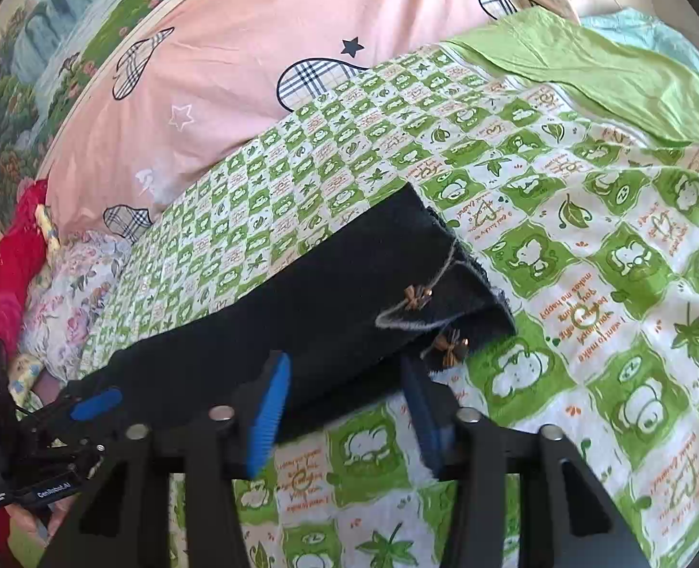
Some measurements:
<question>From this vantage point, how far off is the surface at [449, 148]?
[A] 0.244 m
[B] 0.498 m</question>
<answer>[A] 0.244 m</answer>
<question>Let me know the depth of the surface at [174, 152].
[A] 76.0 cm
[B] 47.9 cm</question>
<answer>[B] 47.9 cm</answer>
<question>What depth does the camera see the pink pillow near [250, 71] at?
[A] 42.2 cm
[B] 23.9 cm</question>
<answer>[A] 42.2 cm</answer>
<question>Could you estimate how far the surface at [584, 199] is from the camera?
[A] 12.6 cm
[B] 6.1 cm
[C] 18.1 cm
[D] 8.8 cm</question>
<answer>[A] 12.6 cm</answer>
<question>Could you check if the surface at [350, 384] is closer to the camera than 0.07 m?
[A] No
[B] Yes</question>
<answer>[A] No</answer>
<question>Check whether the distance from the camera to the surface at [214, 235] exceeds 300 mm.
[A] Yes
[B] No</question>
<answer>[A] Yes</answer>
